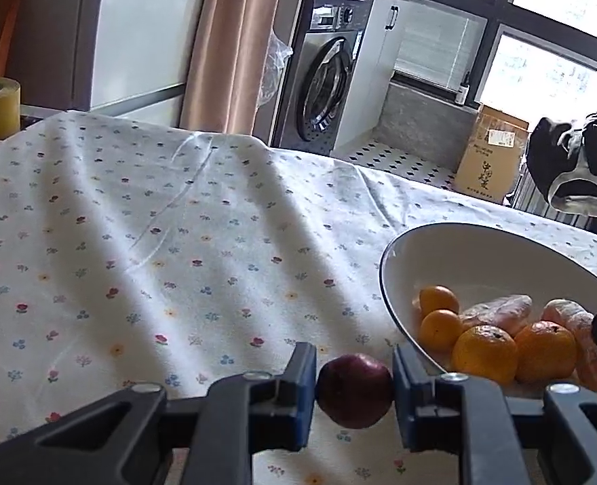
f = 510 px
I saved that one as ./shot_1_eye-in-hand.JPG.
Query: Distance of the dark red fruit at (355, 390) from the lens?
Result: 0.12m
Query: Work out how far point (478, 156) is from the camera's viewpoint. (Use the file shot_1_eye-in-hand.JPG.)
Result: 2.37m
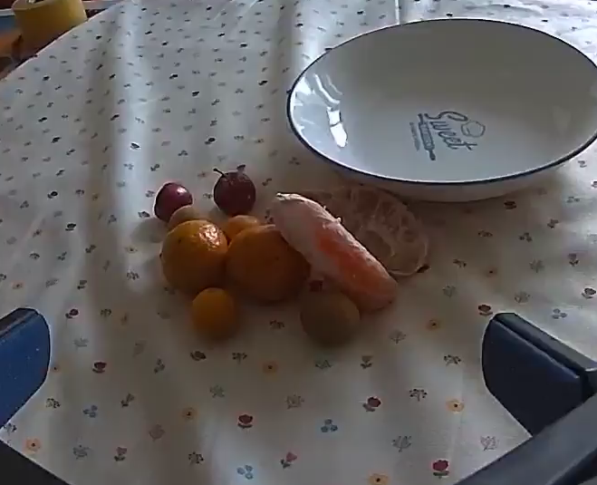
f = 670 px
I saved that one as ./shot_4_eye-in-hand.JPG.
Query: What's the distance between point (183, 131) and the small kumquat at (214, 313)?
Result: 0.21m
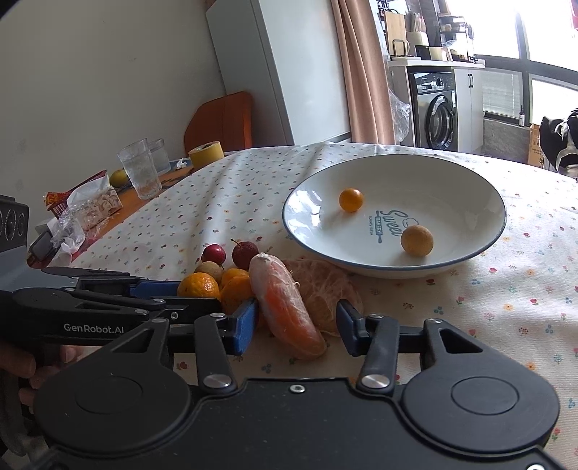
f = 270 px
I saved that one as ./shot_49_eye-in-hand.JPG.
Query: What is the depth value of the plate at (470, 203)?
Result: 0.22m
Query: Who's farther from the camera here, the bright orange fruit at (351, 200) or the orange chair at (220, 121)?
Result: the orange chair
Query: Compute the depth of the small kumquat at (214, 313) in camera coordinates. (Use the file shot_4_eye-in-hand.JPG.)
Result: 0.33m
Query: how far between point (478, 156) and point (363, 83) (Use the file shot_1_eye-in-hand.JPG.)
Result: 0.68m
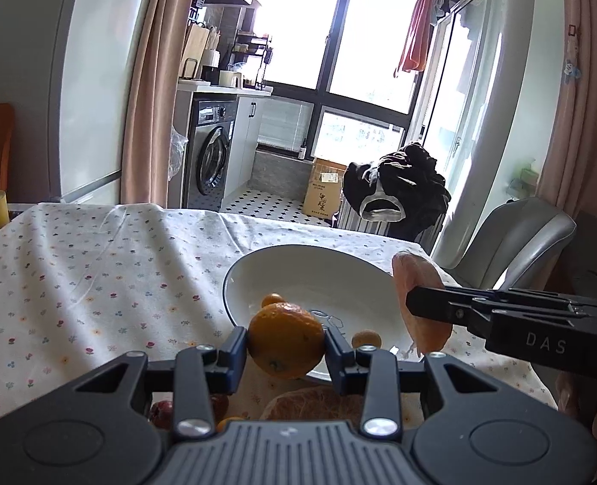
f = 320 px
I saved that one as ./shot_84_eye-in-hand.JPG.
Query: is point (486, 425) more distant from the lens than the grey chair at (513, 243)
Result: no
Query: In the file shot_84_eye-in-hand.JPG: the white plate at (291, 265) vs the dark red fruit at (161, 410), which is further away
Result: the white plate
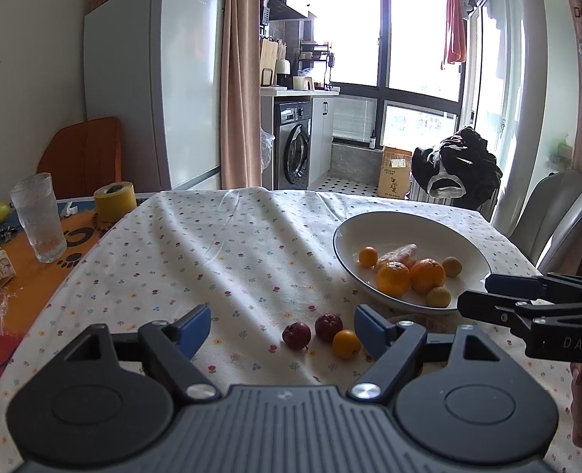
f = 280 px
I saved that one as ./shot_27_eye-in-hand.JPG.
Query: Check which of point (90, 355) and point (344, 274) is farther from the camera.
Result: point (344, 274)
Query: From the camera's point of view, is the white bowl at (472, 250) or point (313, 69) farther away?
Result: point (313, 69)
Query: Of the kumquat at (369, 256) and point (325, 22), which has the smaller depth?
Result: the kumquat at (369, 256)
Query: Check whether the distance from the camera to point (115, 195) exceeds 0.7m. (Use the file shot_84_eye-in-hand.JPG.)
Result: yes
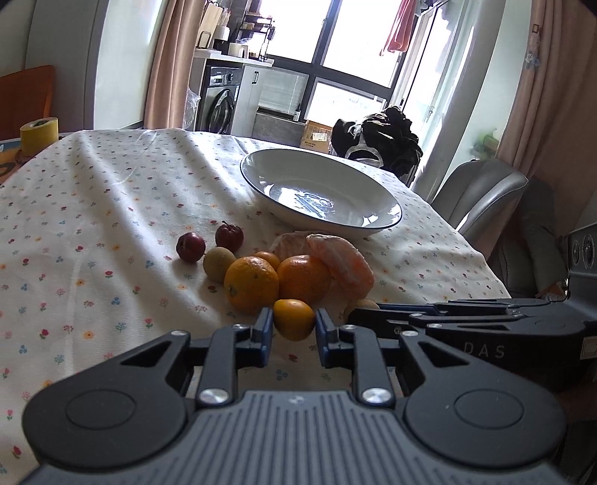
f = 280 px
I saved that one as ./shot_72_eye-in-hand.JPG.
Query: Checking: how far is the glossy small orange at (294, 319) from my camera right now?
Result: 0.14m
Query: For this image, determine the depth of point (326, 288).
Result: 0.20m
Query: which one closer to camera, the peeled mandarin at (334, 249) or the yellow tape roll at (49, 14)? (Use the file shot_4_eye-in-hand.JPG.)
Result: the peeled mandarin
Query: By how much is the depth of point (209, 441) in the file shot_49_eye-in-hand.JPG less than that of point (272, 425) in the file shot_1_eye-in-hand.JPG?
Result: 0.06m
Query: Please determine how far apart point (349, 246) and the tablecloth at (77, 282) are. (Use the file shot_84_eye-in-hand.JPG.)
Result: 0.40m
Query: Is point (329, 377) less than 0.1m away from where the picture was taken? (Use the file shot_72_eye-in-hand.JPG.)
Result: no
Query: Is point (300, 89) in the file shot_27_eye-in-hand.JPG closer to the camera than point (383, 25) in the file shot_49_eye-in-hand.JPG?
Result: no
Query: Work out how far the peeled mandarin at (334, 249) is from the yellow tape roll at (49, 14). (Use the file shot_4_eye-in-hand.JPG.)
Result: 0.52m
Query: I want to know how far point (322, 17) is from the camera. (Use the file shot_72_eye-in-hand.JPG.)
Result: 2.03m
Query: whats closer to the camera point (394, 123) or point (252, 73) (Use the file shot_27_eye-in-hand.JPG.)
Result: point (252, 73)
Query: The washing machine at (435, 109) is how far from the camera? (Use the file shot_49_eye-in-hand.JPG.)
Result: 1.46m
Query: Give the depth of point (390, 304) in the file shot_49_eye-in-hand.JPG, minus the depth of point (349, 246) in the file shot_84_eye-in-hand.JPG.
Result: -0.33m
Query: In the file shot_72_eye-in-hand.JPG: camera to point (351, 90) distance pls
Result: 2.43m
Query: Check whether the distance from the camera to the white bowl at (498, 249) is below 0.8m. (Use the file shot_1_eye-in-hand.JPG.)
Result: yes
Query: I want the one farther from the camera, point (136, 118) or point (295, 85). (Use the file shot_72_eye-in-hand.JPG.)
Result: point (295, 85)
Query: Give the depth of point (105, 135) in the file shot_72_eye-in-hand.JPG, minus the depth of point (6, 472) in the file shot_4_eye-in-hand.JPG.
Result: 0.33m
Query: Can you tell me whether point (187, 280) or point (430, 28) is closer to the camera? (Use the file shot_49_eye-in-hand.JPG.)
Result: point (187, 280)
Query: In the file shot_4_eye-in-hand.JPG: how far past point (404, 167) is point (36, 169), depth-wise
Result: 0.07m
